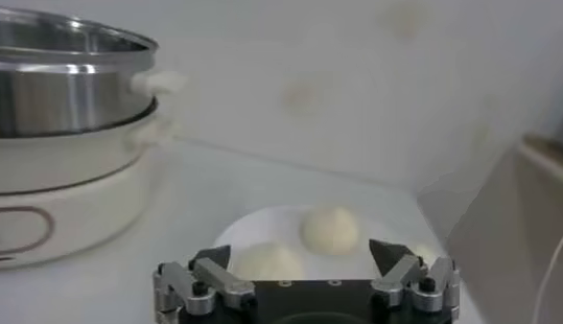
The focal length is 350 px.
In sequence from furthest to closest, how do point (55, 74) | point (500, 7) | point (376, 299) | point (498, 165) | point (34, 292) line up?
point (498, 165) > point (500, 7) > point (34, 292) > point (55, 74) > point (376, 299)

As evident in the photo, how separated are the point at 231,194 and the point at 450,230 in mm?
460

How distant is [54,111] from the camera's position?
287 mm

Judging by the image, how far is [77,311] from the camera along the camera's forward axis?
0.32 m

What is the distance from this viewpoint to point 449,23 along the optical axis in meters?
0.57

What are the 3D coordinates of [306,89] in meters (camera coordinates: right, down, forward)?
(0.047, -0.134, 0.643)

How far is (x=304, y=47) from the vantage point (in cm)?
61.7

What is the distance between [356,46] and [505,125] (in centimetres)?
30.7

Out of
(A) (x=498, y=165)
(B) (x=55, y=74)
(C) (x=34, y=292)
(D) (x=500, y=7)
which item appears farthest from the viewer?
(A) (x=498, y=165)

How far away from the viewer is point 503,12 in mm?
554

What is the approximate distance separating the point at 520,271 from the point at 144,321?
745 millimetres

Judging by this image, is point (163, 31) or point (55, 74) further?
point (163, 31)

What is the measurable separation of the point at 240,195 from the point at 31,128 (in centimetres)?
34.3

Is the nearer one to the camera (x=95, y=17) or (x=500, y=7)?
(x=500, y=7)

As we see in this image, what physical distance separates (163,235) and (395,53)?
47.8 centimetres

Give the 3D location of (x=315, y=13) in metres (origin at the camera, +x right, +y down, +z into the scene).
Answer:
(0.059, -0.255, 0.594)

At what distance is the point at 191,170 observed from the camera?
0.62 meters

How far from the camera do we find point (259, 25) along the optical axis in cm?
61.5

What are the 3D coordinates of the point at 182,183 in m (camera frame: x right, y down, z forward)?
(-0.166, 0.036, 0.579)

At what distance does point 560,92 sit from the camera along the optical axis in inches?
23.00

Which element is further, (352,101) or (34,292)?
(352,101)

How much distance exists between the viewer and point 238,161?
699 mm

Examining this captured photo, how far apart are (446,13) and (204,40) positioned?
42.2 cm
